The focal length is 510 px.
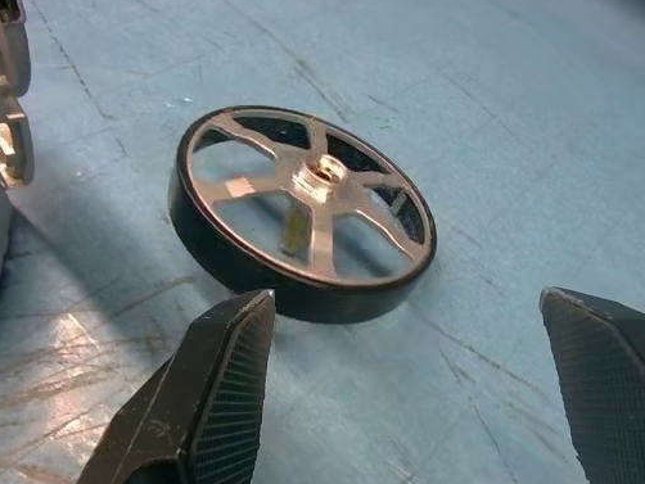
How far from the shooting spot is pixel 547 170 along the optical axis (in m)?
0.23

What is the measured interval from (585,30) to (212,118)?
27.7 centimetres

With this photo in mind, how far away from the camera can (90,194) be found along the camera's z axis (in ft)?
0.58

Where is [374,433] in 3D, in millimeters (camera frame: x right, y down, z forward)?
(15, 54, 142)

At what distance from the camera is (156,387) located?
7.0 cm

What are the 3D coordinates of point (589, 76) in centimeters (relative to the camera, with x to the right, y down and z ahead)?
(15.3, -9.5, 28.3)

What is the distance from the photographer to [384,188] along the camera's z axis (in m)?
0.17

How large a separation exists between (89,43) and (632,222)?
9.83 inches

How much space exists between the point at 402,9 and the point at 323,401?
0.23m

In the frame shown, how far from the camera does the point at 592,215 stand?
0.700ft

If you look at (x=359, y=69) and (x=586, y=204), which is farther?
(x=359, y=69)

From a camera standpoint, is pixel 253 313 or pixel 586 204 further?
pixel 586 204

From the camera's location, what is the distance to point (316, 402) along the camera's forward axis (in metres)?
0.14

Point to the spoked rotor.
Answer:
[303, 212]

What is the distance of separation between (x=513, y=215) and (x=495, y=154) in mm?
36

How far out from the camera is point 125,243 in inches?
6.58

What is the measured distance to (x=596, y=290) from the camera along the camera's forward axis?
188 millimetres

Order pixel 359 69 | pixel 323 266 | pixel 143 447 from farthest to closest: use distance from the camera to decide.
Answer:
pixel 359 69 → pixel 323 266 → pixel 143 447
